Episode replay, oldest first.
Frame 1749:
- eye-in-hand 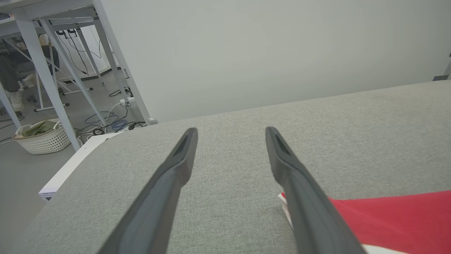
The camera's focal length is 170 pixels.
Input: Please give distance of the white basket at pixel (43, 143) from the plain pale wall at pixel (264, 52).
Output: about 140.4 centimetres
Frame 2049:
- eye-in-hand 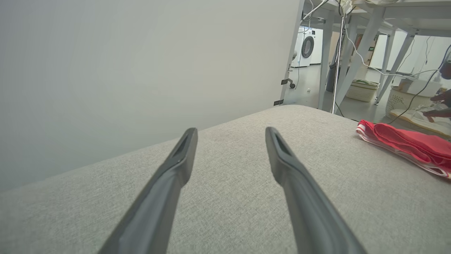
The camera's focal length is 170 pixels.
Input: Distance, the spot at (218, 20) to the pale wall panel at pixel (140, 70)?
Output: about 25.0 centimetres
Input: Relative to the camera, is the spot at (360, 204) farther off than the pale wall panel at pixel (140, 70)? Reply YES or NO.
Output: NO
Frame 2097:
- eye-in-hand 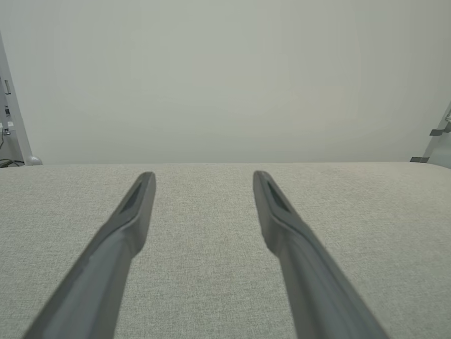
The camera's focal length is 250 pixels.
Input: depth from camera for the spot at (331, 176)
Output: about 47.9 centimetres
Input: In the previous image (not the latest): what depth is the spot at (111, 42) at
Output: about 36.5 centimetres
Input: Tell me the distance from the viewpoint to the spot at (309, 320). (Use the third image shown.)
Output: about 6.1 centimetres
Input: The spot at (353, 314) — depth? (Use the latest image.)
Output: about 5.8 centimetres
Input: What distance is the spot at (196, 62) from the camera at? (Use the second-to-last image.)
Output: about 49.2 centimetres
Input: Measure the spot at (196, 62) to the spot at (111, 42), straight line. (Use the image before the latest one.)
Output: about 21.0 centimetres
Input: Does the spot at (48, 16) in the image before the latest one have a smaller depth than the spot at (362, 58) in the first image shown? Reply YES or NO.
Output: YES
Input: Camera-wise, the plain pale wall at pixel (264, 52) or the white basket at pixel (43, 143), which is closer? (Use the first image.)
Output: the plain pale wall
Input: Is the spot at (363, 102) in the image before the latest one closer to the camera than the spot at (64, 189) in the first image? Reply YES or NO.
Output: NO
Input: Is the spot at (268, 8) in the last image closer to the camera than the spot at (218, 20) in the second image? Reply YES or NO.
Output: NO
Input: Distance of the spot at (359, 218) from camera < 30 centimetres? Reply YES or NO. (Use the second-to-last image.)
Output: YES
